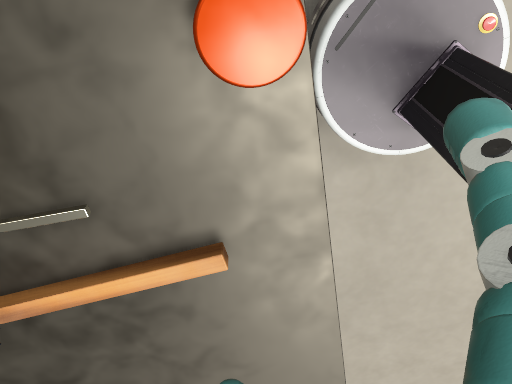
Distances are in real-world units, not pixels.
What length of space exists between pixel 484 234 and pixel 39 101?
40.6 centimetres

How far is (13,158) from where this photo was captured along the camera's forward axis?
16.36 inches

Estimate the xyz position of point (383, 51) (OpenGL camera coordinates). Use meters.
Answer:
(0.326, 0.359, -1.078)

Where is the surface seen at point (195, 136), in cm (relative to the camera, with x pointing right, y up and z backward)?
(-5.9, 5.4, -41.3)

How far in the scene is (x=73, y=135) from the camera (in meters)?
0.41

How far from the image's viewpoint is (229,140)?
0.42 meters

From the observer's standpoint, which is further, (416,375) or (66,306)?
(416,375)

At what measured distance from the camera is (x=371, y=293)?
184.8 centimetres

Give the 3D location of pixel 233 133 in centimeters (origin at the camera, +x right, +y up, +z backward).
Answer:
(-2.2, 5.7, -41.3)

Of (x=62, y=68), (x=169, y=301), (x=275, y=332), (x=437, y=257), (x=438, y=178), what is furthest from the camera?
(x=437, y=257)

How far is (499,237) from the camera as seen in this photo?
2.65 inches

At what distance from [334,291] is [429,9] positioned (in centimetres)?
82.7

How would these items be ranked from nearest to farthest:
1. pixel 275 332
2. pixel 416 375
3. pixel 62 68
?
pixel 62 68
pixel 275 332
pixel 416 375

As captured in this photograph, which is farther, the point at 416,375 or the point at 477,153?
the point at 416,375

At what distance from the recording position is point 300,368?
60.2 centimetres

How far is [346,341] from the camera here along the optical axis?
6.569 ft

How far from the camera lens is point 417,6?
102.6 cm

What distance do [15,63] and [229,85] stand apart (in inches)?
7.39

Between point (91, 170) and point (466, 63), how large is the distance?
92.0 centimetres

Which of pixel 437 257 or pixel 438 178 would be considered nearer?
pixel 438 178

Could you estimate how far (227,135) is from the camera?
414mm

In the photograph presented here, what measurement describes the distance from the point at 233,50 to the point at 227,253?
0.24 metres

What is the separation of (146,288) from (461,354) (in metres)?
2.10
